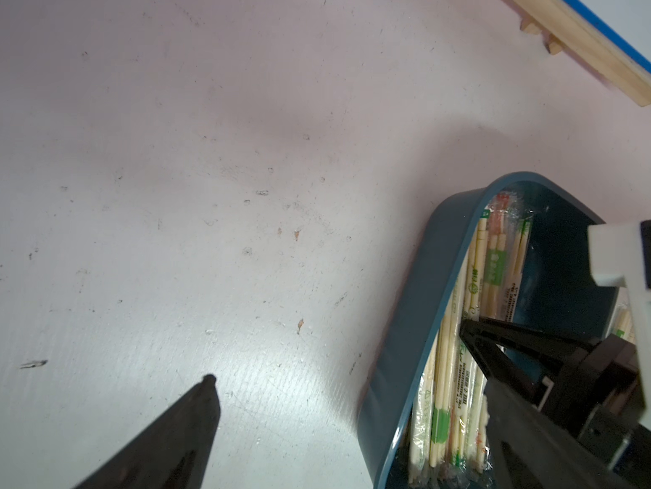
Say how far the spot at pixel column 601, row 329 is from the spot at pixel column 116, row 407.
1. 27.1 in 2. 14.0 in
2
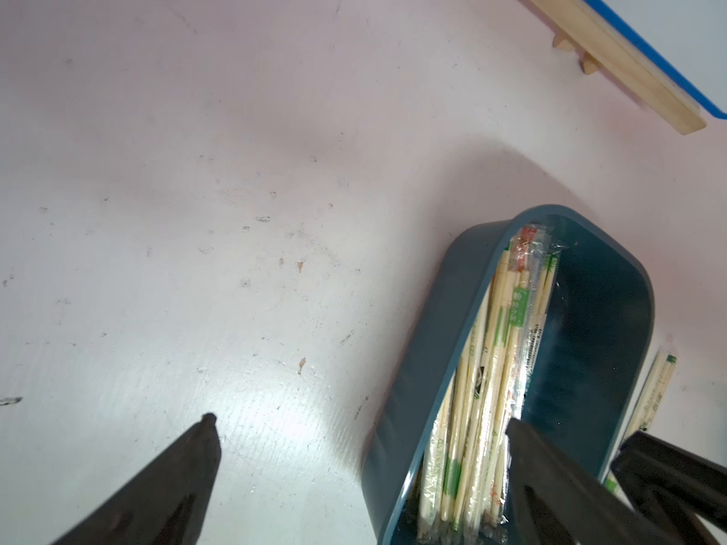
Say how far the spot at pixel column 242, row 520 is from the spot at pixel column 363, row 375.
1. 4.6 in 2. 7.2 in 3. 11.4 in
1
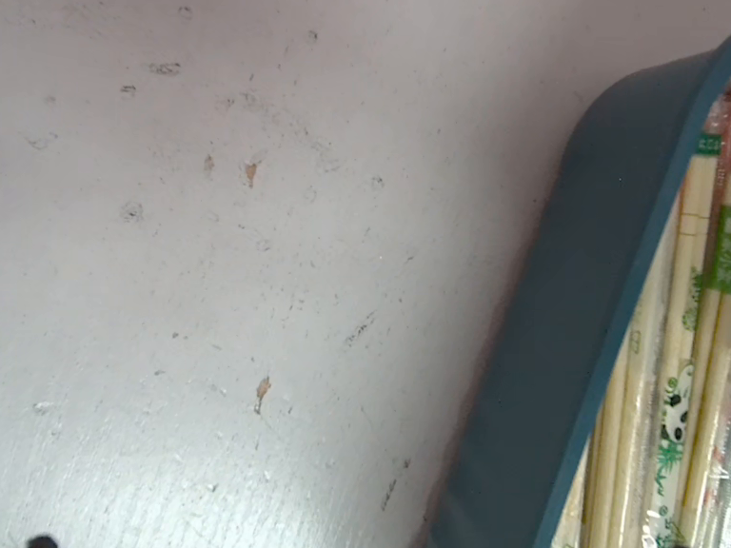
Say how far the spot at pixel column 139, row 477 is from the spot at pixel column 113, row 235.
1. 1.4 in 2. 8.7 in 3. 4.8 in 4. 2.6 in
4
